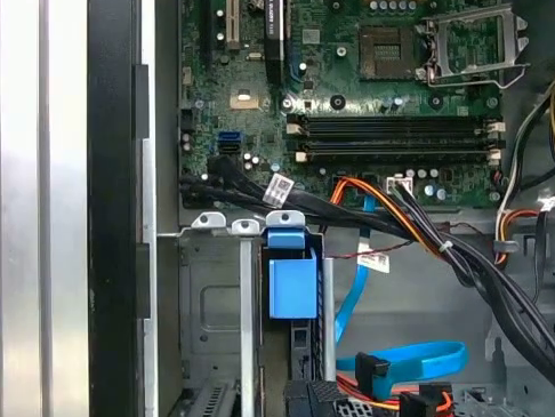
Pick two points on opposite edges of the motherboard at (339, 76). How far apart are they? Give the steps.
Physical size ~ 23.4 cm
Edges: (181, 74), (496, 79)
Size in the image = sqrt((496 - 181)**2 + (79 - 74)**2) = 315 px
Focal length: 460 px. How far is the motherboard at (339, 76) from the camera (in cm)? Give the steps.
Depth = focal length * physical size / size in the image = 460 * 23.4 / 315 = 34.2 cm
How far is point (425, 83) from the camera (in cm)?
34.4
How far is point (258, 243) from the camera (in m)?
0.210
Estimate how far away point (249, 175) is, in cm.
34.1
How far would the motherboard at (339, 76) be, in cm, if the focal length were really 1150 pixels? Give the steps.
Depth = focal length * physical size / size in the image = 1150 * 23.4 / 315 = 85.4 cm
